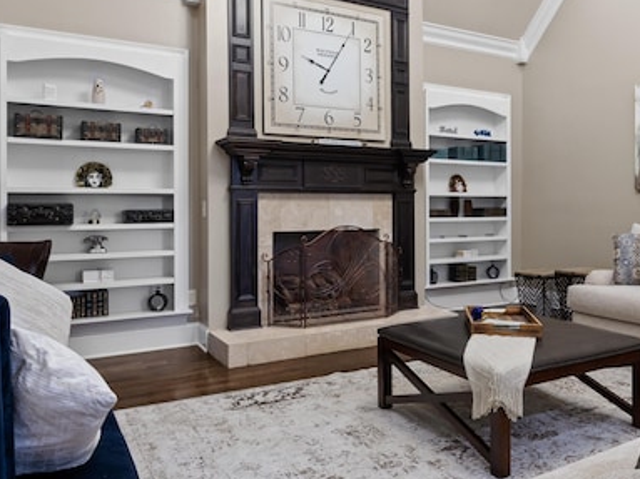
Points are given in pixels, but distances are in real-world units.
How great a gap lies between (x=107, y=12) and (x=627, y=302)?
14.4ft

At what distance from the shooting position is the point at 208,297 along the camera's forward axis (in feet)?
15.3

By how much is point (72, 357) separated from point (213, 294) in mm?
3342

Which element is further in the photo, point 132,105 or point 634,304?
point 132,105

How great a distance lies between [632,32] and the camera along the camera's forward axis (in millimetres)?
4952

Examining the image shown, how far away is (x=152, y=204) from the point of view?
195 inches

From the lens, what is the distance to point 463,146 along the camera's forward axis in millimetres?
6034

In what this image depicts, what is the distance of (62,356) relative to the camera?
129 cm

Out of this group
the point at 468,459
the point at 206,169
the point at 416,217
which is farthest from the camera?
the point at 416,217

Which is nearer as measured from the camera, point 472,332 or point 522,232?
point 472,332

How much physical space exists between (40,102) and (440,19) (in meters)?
3.61

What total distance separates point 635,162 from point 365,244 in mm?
2601

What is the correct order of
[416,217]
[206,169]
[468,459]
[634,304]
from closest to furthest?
[468,459] < [634,304] < [206,169] < [416,217]

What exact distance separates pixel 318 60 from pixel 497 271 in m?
3.02

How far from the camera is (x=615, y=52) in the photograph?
5.13 metres

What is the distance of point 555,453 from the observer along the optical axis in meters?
2.44

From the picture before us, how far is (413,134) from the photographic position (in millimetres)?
5290

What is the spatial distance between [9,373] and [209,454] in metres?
1.63

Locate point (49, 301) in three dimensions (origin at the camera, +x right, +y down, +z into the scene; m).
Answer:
(-0.95, 0.21, 2.27)

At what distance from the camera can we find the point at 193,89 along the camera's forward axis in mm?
4880

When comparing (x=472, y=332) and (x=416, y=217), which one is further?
(x=416, y=217)

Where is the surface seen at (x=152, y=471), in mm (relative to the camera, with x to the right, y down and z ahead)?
(-659, 933, 2548)

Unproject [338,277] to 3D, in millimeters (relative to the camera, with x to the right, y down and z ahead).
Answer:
(168, 316, 4947)
